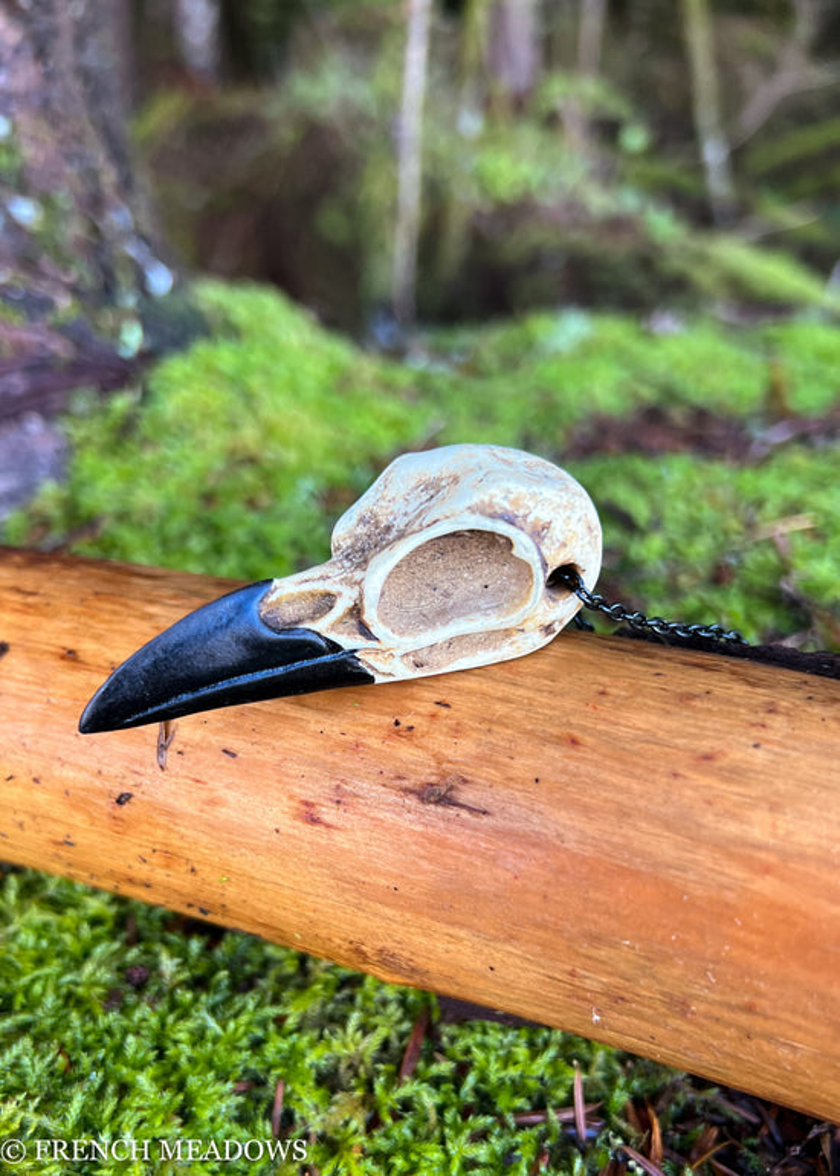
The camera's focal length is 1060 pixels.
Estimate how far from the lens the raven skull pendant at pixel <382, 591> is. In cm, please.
Depth: 13.7 cm.
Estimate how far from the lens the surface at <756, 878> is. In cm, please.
Depth: 11.7 cm.
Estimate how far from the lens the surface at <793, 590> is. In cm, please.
Depth: 19.5 cm.
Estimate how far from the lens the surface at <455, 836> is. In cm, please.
Depth: 12.7 cm.
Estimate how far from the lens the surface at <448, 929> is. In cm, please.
Depth: 12.8 cm.
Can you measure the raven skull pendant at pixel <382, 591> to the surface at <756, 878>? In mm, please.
Best guess: 56 mm.
